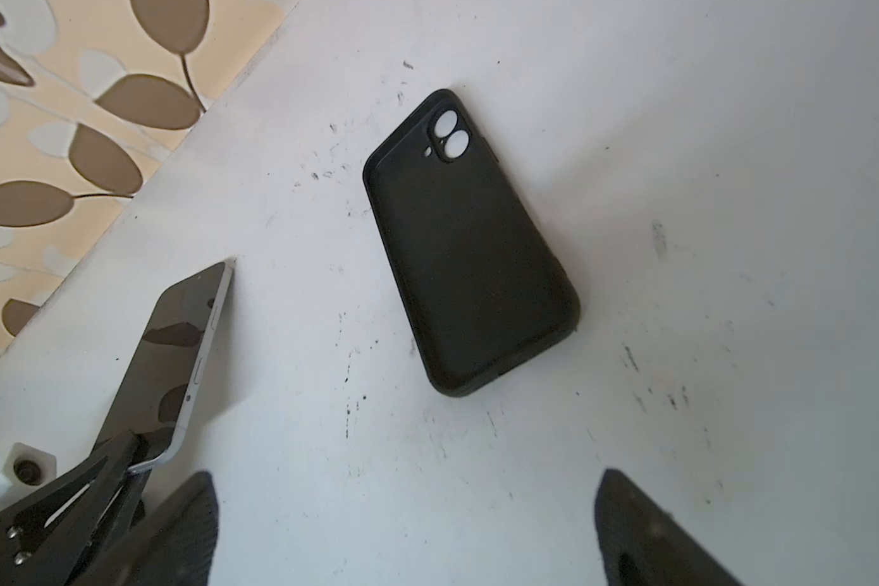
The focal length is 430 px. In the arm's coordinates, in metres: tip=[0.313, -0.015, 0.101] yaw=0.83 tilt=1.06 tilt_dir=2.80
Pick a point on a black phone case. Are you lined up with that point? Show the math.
Black phone case: at (485, 286)
Where the gripper would land, going straight down: (538, 490)
Offset right in the image ≈ -0.010 m
Offset up in the image ≈ 0.078 m
Image right, in the arm's axes = (cos(yaw), sin(yaw)) = (cos(0.83), sin(0.83)) = (0.675, 0.738)
Image up, in the arm's axes = (-sin(yaw), cos(yaw)) = (-0.738, 0.675)
Move = offset right × image right + offset up × image up = -0.010 × (0.675, 0.738) + 0.078 × (-0.738, 0.675) = (-0.064, 0.045) m
Goal = tip + move = (0.313, -0.015) + (-0.064, 0.045) = (0.249, 0.030) m
Distance to move = √((-0.064)² + 0.045²) = 0.078 m
Lined up (within 0.02 m)? 0.078 ≥ 0.02, so no
